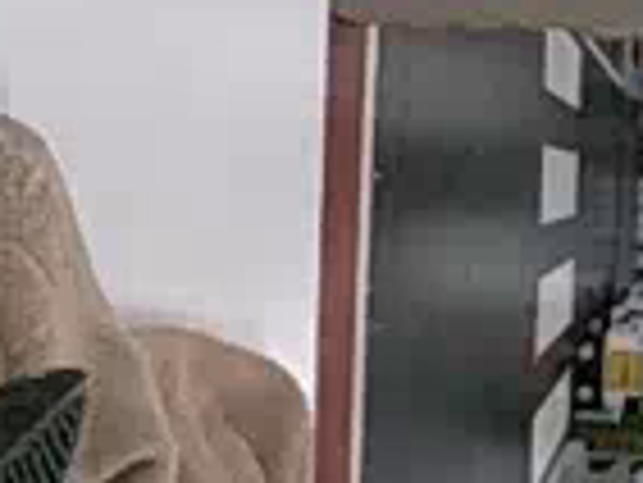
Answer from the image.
Need the farther of the spot at <503, 11> and the spot at <531, 334> from the camera.
The spot at <531, 334>.
Guess how far the spot at <435, 239> is from the lens. Round it.
4.1 m.
How far off is the spot at <248, 6> from whoever took this picture? Round it.
0.6 m.
